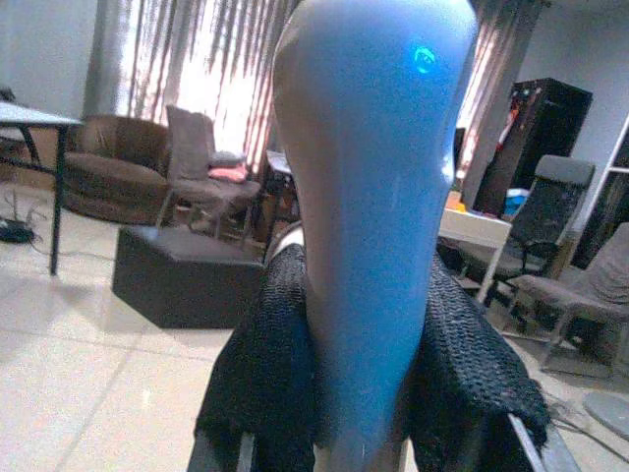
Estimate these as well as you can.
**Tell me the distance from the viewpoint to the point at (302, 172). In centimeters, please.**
Its depth is about 6.1 centimeters.

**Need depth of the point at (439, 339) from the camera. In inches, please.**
Its depth is about 2.7 inches.

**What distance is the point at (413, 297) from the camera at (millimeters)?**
I'd estimate 61 millimeters.

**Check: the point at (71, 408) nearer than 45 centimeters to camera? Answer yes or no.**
No

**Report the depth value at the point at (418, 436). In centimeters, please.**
6.9 centimeters or so.

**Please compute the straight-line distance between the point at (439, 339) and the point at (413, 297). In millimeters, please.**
Around 13 millimeters, point to point.

